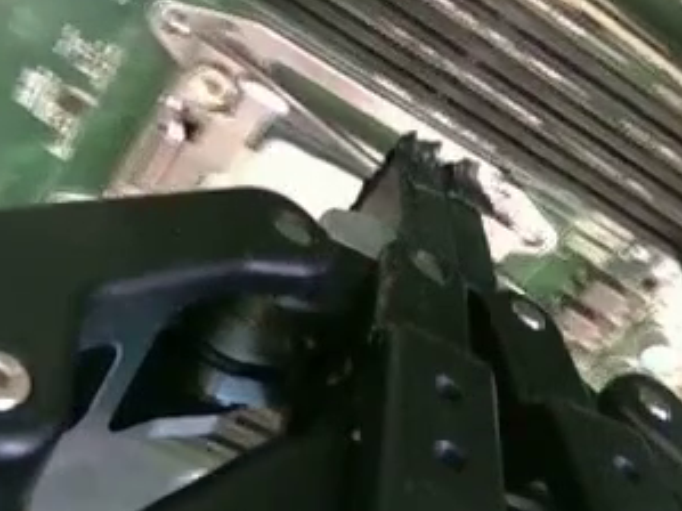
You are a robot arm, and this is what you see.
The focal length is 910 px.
How big is the depth gap between the point at [664, 140] and the point at [210, 322]?
1: 2.0in 2: 3.4in
2: 3.4in

How big is the depth gap between the point at [616, 181] and the point at [507, 318]?
1: 3.2in 2: 5.9in
1: 3.2in

How big is the depth gap between the point at [283, 131] and the point at [124, 313]?
1: 4.1in 2: 6.5in 3: 2.6in 4: 1.6in
1: 4.1in

Straight-line distance, the point at [124, 313] to the point at [493, 352]?
1: 1.9in 2: 3.2in 3: 5.5in 4: 9.5in
1: 1.9in

Distance of the point at [493, 352] from the lens?
1: 4.5in 2: 1.4in 3: 0.8in 4: 2.5in
1: 4.5in

